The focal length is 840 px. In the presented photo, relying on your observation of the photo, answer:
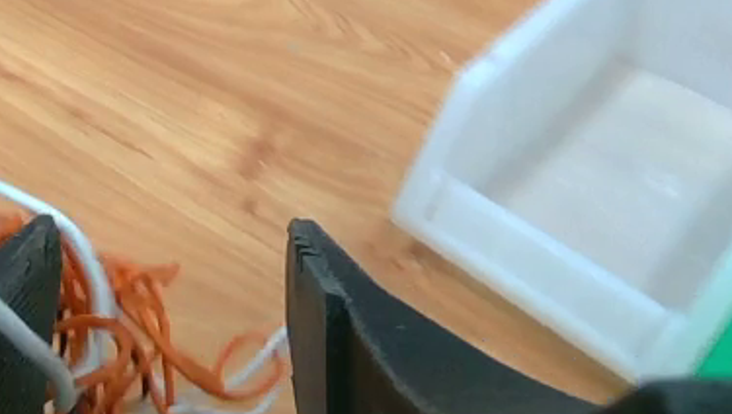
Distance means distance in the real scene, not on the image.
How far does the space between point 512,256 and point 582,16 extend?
4.60 inches

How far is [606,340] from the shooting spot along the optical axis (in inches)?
12.54

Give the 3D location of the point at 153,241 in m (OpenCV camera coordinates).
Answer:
(-0.098, 0.016, 0.380)

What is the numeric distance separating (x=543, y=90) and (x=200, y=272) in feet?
0.565

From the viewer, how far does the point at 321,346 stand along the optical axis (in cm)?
11.1

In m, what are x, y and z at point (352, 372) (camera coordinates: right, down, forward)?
(-0.002, 0.017, 0.093)

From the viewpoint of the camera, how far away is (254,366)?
343mm

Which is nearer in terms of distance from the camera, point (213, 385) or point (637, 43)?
point (213, 385)

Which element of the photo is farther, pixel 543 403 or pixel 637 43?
pixel 637 43

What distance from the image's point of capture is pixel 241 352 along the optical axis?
347mm

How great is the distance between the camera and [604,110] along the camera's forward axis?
1.409 feet

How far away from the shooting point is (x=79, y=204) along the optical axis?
392mm

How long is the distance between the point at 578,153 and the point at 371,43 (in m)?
0.124

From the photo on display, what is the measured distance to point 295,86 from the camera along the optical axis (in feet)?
1.452

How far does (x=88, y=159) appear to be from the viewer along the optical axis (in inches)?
16.11

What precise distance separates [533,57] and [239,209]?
146mm

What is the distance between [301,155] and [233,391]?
12.6 centimetres

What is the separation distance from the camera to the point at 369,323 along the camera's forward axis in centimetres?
10.1

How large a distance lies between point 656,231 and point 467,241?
3.76 inches

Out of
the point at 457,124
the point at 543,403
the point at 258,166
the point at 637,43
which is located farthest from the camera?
the point at 637,43

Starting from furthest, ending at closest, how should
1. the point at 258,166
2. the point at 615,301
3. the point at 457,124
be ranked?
the point at 258,166
the point at 457,124
the point at 615,301

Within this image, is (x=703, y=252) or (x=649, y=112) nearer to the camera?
(x=703, y=252)

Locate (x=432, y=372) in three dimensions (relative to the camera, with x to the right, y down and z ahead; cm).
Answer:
(0.6, 1.6, 8.6)
